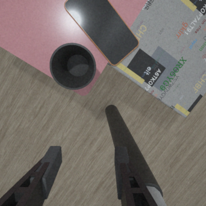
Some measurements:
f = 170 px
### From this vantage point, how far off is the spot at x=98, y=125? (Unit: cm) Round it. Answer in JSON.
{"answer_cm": 121}

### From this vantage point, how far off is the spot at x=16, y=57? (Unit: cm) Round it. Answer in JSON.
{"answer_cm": 107}

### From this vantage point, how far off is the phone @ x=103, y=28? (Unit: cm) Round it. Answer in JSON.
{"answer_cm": 33}

